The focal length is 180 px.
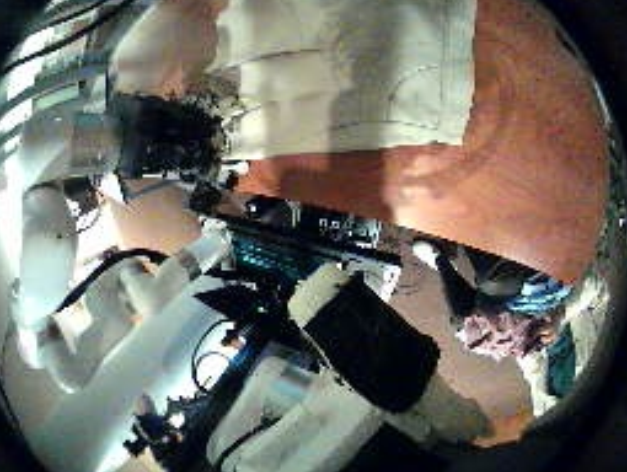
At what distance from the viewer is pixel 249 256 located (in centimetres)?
53.5

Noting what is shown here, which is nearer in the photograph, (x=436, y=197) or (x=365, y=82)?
(x=365, y=82)

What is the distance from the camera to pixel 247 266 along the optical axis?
564 mm

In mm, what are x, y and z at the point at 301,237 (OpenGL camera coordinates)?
(-29, -3, -445)

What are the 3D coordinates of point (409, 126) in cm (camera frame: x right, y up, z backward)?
(12.1, 13.3, -19.5)

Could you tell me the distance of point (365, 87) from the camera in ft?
0.61

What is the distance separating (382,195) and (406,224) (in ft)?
0.20

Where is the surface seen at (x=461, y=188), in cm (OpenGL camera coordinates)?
(20.9, 6.6, -21.8)

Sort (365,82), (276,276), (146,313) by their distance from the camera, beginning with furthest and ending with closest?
(276,276), (146,313), (365,82)

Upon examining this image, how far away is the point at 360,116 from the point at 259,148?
0.17m

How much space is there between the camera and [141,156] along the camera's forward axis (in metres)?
0.14

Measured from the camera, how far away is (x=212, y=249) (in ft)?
1.61

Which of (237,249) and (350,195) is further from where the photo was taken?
(237,249)

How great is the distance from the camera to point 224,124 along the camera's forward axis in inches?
10.77

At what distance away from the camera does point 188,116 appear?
0.609 ft

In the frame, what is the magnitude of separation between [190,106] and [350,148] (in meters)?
0.24

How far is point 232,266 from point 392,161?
1.842 feet

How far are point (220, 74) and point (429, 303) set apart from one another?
5.227 ft

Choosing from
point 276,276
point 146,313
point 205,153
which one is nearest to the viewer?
point 205,153

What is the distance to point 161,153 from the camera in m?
0.16

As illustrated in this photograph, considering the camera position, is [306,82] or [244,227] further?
[244,227]

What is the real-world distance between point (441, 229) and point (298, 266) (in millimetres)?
337

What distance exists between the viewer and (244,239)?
50.7cm
